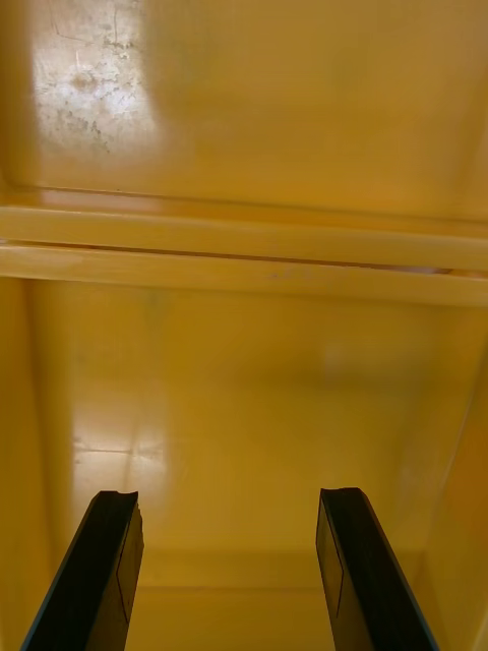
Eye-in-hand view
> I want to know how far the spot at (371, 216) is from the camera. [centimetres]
23.6 centimetres.
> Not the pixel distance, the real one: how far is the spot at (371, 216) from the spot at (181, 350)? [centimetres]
14.3 centimetres.
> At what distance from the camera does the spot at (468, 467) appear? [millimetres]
284 millimetres.
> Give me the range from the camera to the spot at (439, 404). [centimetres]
28.1 centimetres.
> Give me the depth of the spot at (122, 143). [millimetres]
219 millimetres.
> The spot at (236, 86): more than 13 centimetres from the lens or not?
Yes.
